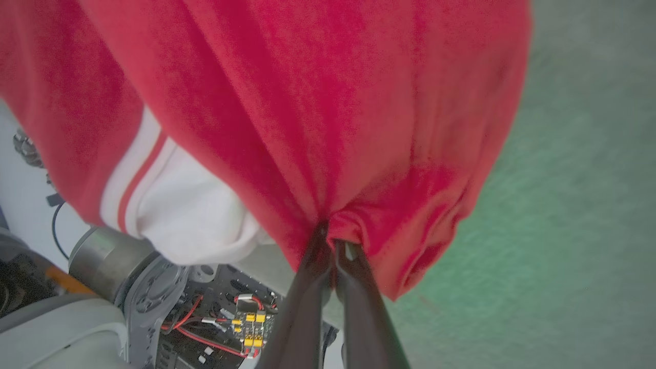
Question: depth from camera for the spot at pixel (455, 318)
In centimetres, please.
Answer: Roughly 11.5 cm

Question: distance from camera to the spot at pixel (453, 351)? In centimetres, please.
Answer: Roughly 12.4 cm

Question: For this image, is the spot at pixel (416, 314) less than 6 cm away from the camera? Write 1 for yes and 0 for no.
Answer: 0

